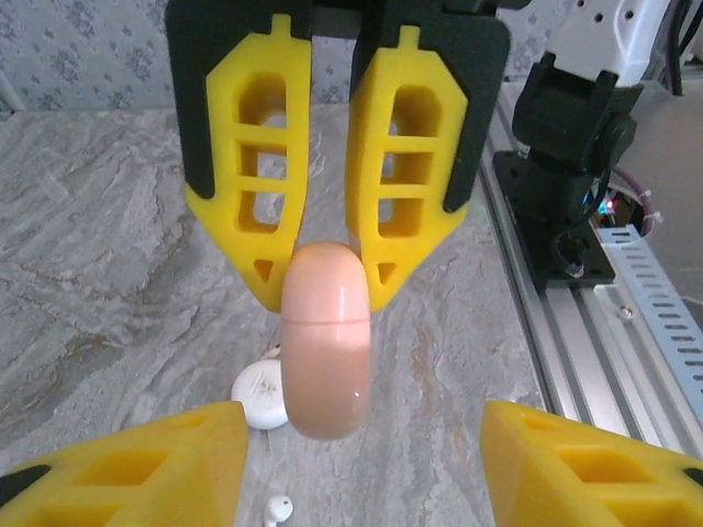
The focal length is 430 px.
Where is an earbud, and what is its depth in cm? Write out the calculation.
Position in the image: (279, 505)
Endpoints: (265, 511), (292, 511)
Apparent span = 292 − 265 = 27 px
Physical span ≈ 1.7 cm
Distance = focal length × physical span / apparent span = 430 × 1.7 / 27 = 27.1 cm
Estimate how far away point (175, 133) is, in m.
0.568
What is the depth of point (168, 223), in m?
0.446
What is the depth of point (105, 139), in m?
0.563
